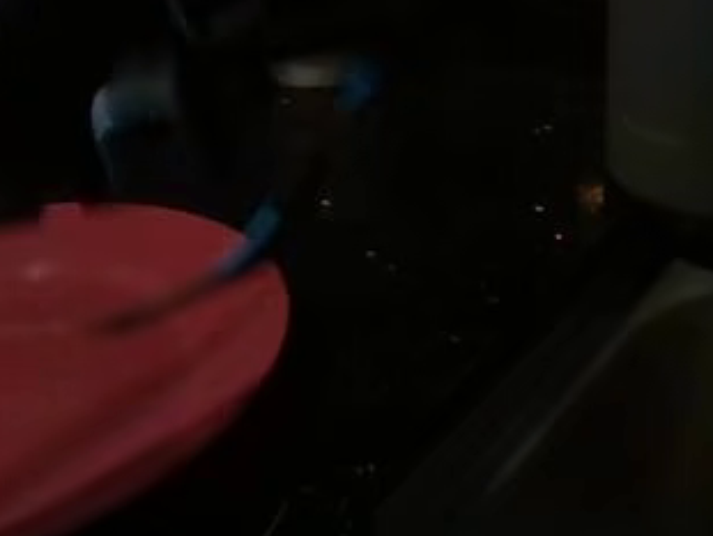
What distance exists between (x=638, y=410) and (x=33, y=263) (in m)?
0.245

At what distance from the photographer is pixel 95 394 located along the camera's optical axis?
297 millimetres

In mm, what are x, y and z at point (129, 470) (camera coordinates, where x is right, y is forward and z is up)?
(-57, 239, -51)

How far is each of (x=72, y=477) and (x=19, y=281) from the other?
12.4 centimetres

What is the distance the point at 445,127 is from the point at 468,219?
115 millimetres

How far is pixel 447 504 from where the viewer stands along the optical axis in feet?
0.937

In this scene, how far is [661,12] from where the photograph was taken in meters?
0.372

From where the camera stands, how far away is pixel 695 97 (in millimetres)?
376

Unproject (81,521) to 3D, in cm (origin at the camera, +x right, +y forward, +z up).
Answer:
(-6.7, 23.3, -6.2)

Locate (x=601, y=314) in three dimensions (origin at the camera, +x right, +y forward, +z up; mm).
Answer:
(99, 368, -18)

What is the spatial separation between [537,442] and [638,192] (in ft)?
0.490

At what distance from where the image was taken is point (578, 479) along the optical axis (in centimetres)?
34.5

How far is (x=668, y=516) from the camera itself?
0.402 meters

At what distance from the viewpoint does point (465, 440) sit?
29.7 centimetres

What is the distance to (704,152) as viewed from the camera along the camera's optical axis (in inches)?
15.11

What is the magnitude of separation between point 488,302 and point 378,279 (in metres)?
0.046

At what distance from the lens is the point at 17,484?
0.860 feet

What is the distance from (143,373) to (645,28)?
9.56 inches
